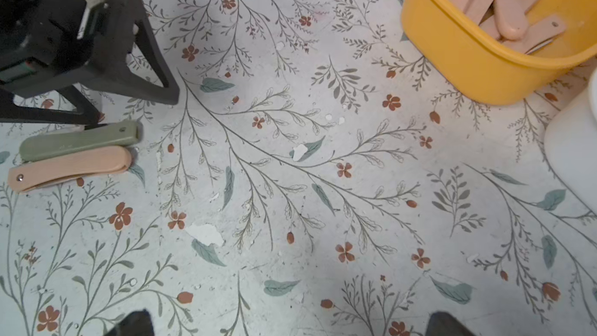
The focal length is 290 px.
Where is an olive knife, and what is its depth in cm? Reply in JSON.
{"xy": [79, 141], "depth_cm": 25.1}
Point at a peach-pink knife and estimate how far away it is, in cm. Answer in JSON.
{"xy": [68, 172], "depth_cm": 24.1}
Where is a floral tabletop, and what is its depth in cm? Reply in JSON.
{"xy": [283, 203], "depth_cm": 23.7}
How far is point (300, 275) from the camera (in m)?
0.215
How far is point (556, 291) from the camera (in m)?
0.205
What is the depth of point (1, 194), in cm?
24.4
